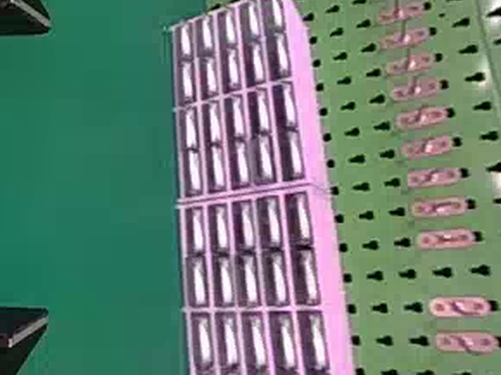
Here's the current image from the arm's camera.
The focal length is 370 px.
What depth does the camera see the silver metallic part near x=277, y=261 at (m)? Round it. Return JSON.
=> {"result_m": 0.52}
